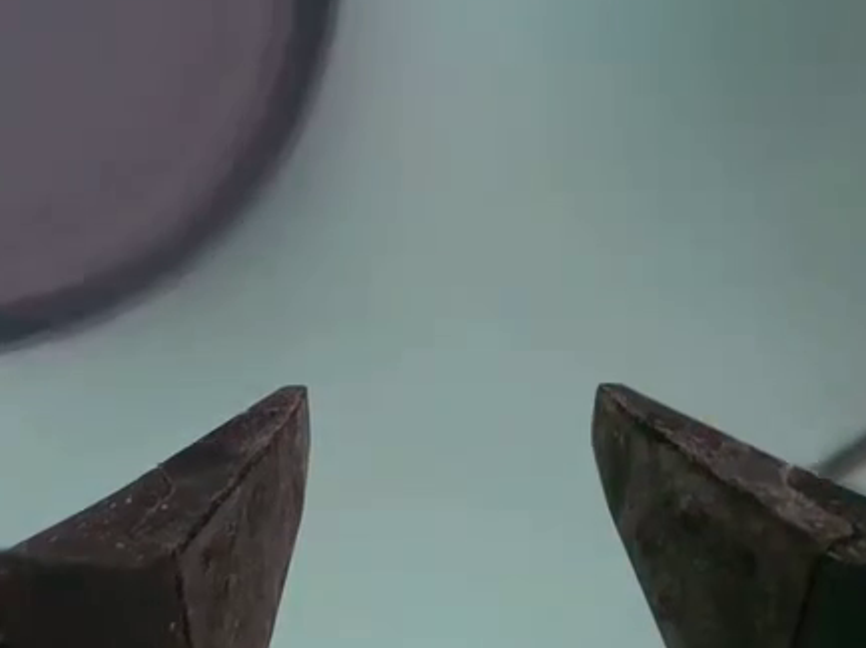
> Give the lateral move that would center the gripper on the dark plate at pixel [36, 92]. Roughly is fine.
left: 11 cm
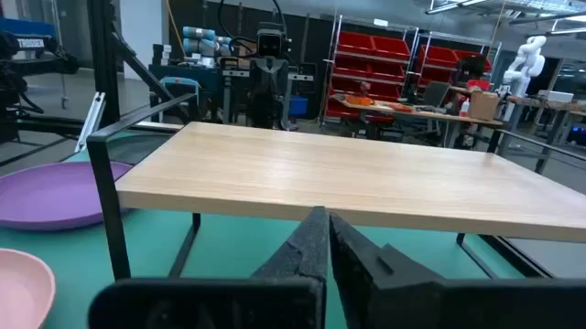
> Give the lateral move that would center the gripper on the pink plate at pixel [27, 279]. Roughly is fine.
left: 26 cm
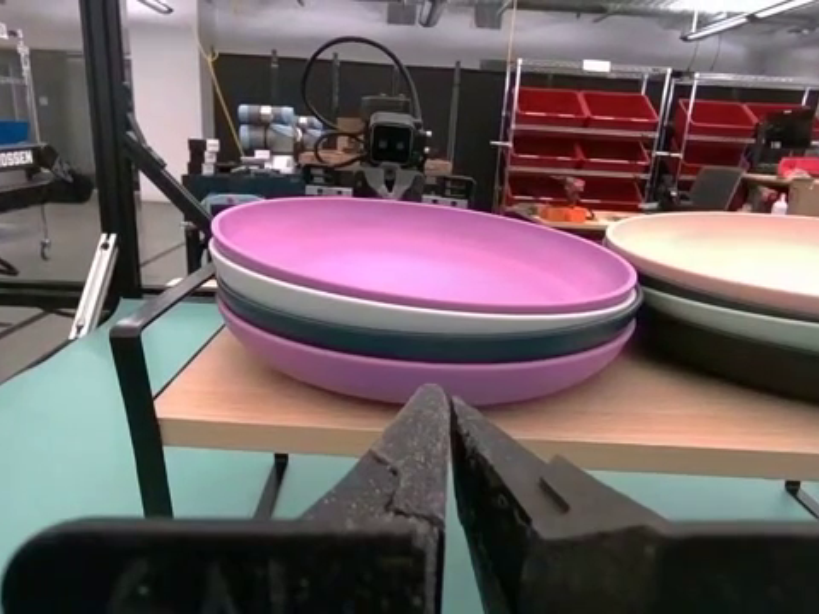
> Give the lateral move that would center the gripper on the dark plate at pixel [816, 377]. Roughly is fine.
right: 16 cm
